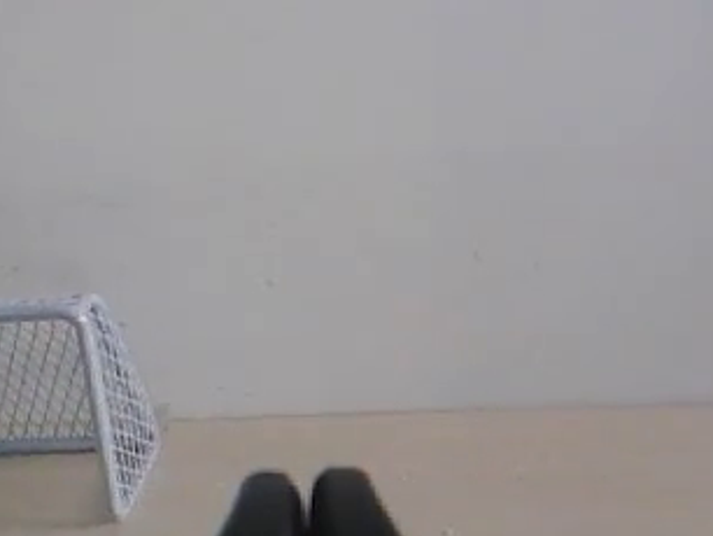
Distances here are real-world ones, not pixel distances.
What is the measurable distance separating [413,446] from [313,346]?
0.312 ft

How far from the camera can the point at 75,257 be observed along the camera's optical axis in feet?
2.397

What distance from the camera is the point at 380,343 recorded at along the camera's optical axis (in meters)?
0.722

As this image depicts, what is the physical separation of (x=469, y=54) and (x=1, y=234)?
0.319m

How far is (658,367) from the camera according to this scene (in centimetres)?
69.9

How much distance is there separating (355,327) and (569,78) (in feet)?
0.657

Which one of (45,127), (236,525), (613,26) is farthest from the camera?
(45,127)

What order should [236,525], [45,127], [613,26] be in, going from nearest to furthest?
[236,525], [613,26], [45,127]

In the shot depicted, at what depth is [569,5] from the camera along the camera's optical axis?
2.131 ft

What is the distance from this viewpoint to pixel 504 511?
0.601 m

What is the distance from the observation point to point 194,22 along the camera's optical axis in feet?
2.219

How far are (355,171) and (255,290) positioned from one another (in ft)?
0.332

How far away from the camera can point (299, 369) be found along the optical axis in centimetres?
73.6

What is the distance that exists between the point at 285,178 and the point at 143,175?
90 millimetres

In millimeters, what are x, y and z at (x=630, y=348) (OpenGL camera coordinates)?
(164, -48, -698)

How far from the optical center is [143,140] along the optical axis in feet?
2.304

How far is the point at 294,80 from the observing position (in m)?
0.680

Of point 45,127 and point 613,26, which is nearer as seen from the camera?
point 613,26

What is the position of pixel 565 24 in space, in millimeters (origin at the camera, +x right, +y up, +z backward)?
(118, 138, -653)

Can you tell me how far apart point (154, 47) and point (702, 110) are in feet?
1.051

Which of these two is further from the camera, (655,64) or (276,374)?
(276,374)

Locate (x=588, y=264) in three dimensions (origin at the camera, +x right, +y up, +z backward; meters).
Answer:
(0.138, 0.002, -0.689)

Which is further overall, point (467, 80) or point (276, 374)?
point (276, 374)
